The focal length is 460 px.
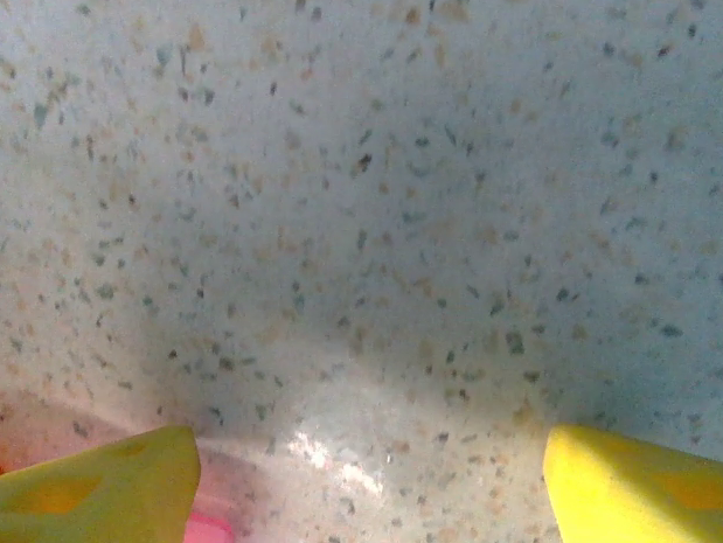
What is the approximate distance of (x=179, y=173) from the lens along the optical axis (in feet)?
0.28

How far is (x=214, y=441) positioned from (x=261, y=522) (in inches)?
0.90

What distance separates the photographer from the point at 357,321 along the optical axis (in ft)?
0.30

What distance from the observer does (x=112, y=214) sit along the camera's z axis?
0.09 metres

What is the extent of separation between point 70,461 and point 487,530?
83mm

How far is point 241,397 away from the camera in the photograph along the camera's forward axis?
0.10 m

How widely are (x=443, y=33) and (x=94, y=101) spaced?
0.07 metres

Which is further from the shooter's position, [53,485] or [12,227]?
[12,227]

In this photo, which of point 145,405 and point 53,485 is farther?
point 145,405

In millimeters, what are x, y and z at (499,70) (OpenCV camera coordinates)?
(23, -34, 77)

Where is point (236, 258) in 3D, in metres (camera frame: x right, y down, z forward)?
(-0.024, -0.002, 0.090)

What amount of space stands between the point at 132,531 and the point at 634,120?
10.4 cm

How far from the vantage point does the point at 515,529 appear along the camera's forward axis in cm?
9.8

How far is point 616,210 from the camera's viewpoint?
80 millimetres

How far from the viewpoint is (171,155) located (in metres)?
0.09

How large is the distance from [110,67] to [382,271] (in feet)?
0.20

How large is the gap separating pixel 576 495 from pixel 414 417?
0.03m

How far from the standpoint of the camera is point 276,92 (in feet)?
0.27

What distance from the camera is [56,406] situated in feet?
0.34

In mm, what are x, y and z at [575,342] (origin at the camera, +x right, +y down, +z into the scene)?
(41, 14, 87)
